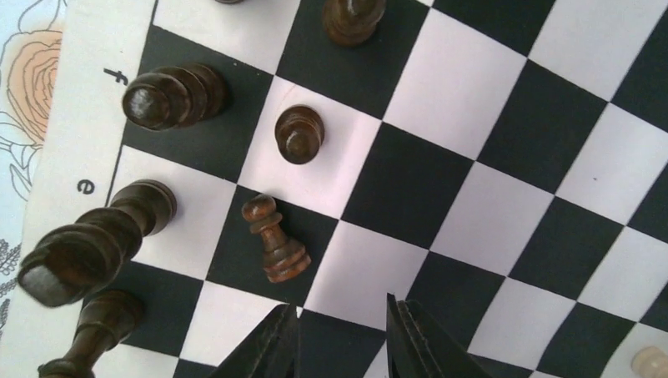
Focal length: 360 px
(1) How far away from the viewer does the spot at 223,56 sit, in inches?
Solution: 4.2 in.
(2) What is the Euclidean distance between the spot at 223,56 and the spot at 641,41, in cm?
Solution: 13.9 cm.
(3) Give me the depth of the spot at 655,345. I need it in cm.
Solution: 16.3 cm.
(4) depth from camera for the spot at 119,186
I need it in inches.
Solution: 4.6 in.
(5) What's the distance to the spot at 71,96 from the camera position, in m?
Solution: 0.107 m.
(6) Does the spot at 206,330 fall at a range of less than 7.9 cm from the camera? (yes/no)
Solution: No.
